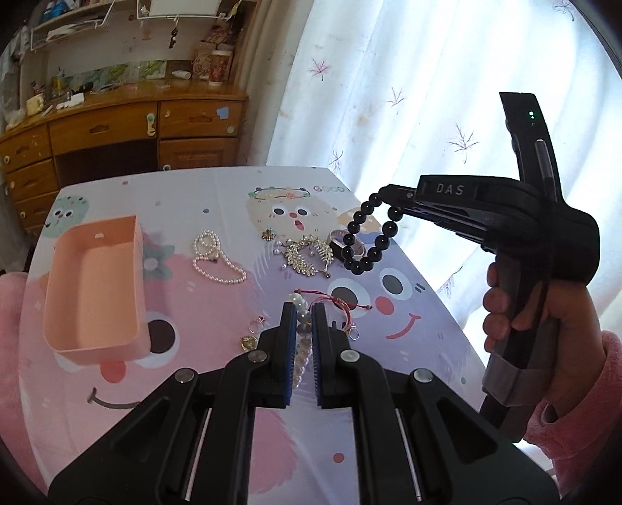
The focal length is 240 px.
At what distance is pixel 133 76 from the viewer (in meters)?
0.792

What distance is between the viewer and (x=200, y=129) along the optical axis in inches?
31.45

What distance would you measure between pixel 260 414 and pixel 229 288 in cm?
15.9

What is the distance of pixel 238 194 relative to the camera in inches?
17.12

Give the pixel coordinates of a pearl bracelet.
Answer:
(302, 342)

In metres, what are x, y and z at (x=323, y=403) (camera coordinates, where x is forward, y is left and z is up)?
(0.064, -0.006, -0.051)

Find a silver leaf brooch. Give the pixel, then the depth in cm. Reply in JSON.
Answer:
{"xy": [307, 258], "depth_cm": 36.6}

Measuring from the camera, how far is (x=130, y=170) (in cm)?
75.1

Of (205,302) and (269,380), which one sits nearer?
(269,380)

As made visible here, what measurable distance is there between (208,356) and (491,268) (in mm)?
268

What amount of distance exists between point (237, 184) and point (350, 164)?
0.271m

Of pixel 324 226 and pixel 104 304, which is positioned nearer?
pixel 104 304

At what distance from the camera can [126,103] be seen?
560 mm

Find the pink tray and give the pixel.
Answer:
[93, 288]

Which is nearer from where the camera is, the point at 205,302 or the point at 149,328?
the point at 149,328

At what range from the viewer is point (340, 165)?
58.3 cm

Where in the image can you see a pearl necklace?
(216, 260)

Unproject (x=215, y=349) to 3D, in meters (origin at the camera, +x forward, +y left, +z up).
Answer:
(0.231, 0.098, -0.116)

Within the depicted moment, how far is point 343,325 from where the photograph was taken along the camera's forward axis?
300mm

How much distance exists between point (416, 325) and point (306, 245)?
22.0 cm

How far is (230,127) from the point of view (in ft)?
2.814

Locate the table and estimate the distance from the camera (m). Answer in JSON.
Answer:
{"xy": [218, 187], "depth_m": 0.432}

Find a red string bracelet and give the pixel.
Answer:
(341,304)
